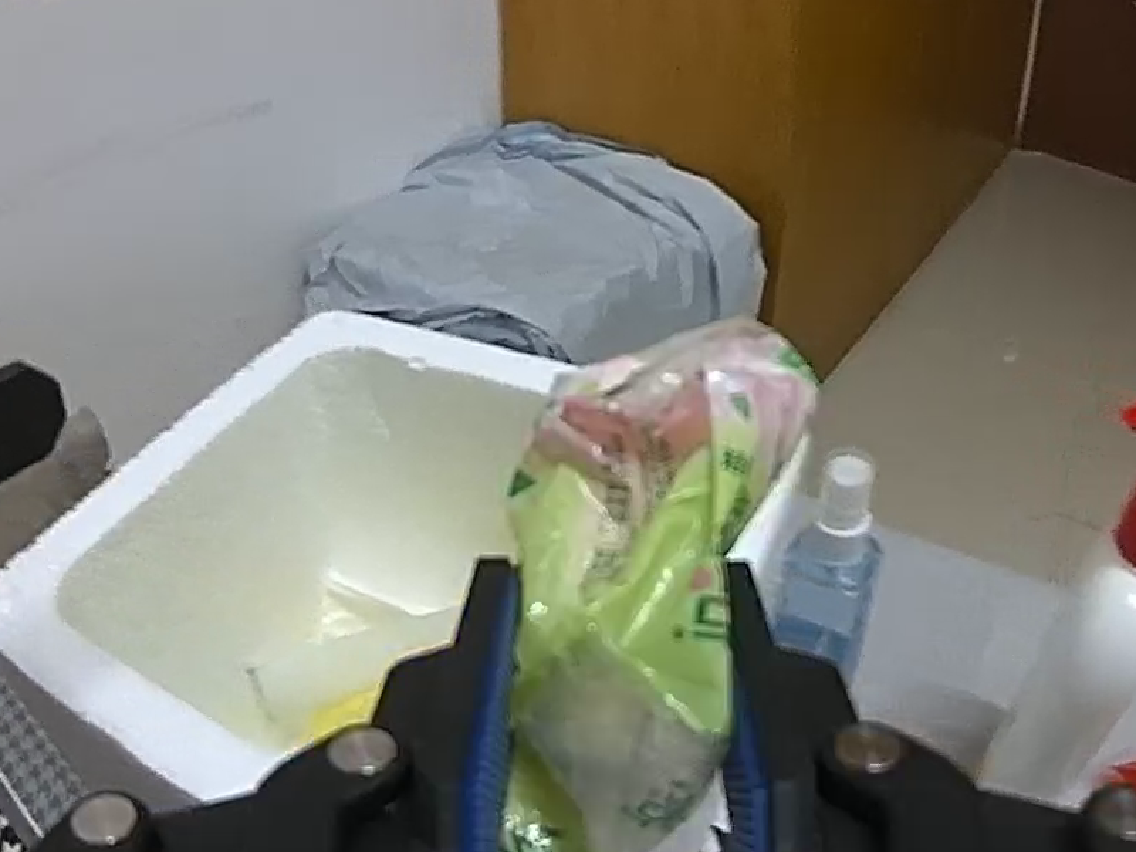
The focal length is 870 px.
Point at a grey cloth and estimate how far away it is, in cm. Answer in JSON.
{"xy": [526, 236], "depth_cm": 129.3}
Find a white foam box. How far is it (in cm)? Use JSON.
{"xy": [352, 460], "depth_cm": 30.5}
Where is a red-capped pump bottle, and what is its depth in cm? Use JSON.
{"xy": [1125, 608], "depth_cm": 21.4}
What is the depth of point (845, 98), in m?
1.468
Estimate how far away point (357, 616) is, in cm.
31.6
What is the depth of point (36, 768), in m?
0.294
